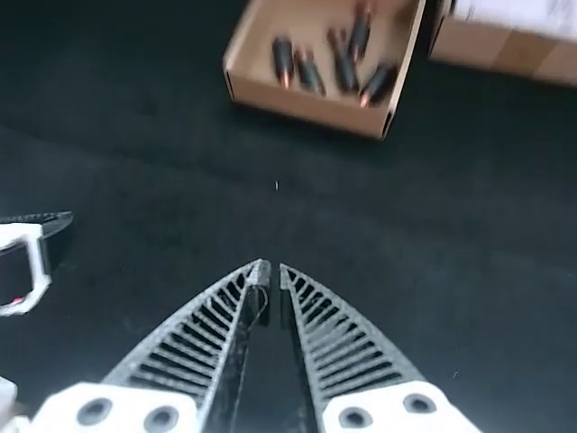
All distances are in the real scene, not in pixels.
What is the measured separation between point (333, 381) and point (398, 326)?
0.248 meters

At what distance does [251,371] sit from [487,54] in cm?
36.4

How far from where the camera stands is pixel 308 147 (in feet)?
1.248

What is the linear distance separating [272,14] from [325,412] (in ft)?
1.481

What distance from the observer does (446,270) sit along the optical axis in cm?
33.3

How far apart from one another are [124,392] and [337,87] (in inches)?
14.59

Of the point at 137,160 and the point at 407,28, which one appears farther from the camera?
the point at 407,28

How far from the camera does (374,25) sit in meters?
0.436

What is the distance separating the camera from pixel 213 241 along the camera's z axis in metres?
0.349

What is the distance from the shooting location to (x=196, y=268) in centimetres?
34.1

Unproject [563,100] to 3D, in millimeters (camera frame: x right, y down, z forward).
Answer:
(271, -107, 399)

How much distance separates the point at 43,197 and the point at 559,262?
43.6 centimetres

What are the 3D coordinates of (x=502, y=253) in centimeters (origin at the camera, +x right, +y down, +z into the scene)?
(17.8, 3.5, 33.8)

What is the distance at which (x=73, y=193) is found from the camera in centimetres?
36.0

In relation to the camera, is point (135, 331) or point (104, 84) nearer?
point (135, 331)

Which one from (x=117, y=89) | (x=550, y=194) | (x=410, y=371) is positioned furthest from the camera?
(x=117, y=89)

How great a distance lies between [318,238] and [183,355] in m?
0.261

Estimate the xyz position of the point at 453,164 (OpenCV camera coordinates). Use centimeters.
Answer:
(15.1, -4.1, 37.1)

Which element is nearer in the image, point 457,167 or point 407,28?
point 457,167

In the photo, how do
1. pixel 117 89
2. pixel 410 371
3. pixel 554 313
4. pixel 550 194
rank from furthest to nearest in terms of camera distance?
pixel 117 89 > pixel 550 194 > pixel 554 313 > pixel 410 371

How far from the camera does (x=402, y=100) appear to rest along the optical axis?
1.313 ft

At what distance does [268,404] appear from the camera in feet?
0.965

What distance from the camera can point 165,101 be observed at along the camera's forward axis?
0.403m
